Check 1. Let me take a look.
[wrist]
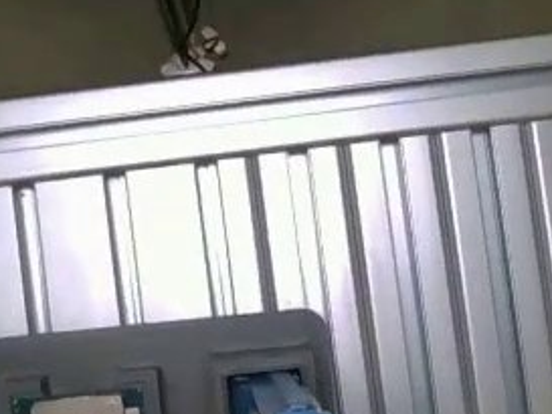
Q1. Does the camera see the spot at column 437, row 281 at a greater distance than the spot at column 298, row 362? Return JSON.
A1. {"estimate": true}

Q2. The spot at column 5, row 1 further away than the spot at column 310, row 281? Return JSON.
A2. {"estimate": true}

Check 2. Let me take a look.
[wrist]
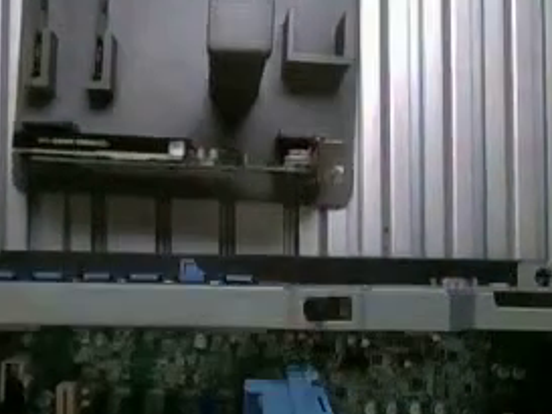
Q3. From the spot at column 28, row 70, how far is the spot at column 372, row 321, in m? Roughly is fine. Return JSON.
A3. {"estimate_m": 0.26}

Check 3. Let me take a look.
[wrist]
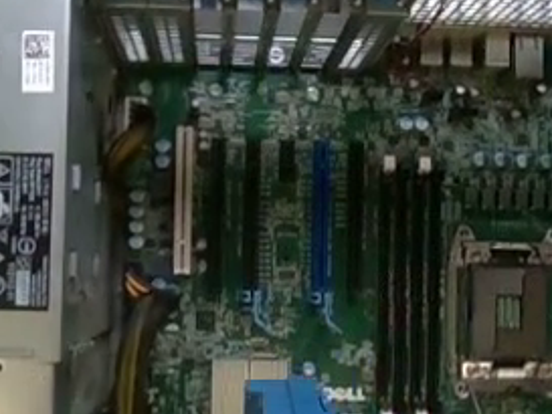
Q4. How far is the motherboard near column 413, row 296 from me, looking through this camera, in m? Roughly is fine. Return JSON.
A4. {"estimate_m": 0.48}

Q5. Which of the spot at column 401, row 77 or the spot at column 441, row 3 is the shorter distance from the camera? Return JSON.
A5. {"estimate": "spot at column 441, row 3"}

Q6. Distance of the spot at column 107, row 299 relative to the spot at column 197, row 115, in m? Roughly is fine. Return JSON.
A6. {"estimate_m": 0.13}

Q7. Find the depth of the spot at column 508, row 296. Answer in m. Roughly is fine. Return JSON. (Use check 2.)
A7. {"estimate_m": 0.34}

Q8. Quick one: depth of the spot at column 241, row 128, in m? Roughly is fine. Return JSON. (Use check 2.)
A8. {"estimate_m": 0.48}

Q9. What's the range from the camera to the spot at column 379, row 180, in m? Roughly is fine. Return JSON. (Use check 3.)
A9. {"estimate_m": 0.49}

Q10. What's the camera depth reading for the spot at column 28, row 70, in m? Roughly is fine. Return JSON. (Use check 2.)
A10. {"estimate_m": 0.46}

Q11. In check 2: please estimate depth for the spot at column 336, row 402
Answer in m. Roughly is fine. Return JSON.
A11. {"estimate_m": 0.47}

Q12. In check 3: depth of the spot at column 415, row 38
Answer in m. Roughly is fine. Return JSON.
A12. {"estimate_m": 0.48}

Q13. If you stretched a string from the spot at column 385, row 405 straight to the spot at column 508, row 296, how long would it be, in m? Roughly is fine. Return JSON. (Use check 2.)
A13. {"estimate_m": 0.15}

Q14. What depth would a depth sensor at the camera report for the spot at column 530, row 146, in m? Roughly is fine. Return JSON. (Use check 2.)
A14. {"estimate_m": 0.51}

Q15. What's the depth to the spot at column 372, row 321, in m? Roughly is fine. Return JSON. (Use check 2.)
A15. {"estimate_m": 0.32}

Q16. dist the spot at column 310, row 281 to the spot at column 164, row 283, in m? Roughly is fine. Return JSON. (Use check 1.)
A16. {"estimate_m": 0.06}

